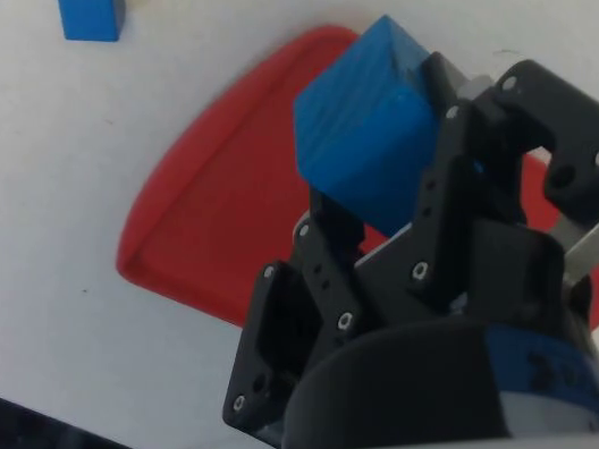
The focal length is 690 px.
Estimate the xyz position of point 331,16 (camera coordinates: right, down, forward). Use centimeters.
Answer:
(1.9, -12.0, 40.0)

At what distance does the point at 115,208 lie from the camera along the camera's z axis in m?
0.490

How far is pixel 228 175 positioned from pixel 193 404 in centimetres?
29.6

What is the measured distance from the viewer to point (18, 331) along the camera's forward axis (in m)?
0.578

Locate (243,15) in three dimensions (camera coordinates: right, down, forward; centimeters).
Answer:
(-3.2, -12.0, 39.5)

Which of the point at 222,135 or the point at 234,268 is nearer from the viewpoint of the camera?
the point at 222,135

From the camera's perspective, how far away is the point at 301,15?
1.304 feet

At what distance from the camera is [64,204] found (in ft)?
1.590

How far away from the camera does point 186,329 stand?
59.3 cm

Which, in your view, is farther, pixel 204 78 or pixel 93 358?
pixel 93 358

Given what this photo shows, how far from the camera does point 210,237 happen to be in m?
0.512

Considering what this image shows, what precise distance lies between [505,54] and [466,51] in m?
0.025

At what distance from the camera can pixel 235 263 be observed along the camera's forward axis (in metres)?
0.536

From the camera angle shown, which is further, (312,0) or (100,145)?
(100,145)

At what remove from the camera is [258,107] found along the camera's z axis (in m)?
0.432

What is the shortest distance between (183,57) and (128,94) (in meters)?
0.044

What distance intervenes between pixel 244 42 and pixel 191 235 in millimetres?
162

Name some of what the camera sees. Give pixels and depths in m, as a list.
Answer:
- red tray (224,231): 0.510 m
